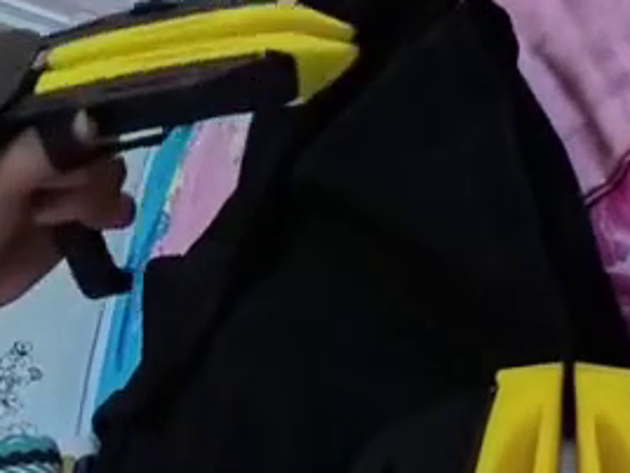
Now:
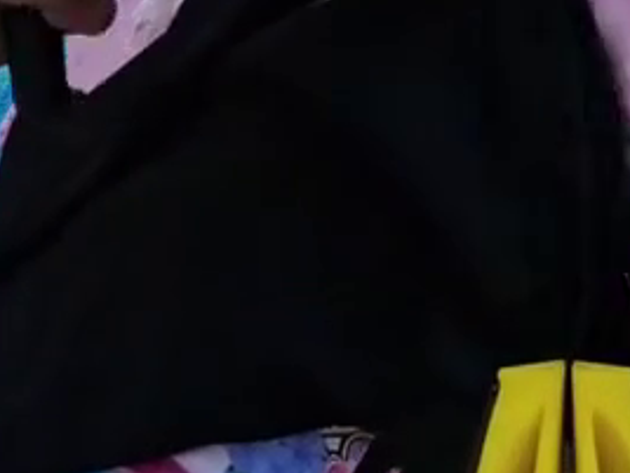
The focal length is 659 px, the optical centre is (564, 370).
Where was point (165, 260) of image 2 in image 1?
[285, 359]
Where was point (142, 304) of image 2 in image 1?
[275, 402]
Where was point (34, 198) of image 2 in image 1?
[176, 334]
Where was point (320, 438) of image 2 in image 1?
out of view
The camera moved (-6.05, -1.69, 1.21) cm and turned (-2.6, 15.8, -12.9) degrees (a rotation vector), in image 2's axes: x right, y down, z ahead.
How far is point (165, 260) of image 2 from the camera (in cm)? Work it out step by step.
Same point in image 1: (285, 359)
Lens distortion: too large to triangulate
Estimated depth ≈ 39.5 cm
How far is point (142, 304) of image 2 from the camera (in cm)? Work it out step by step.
Same point in image 1: (275, 402)
Lens distortion: too large to triangulate
Estimated depth ≈ 40.3 cm
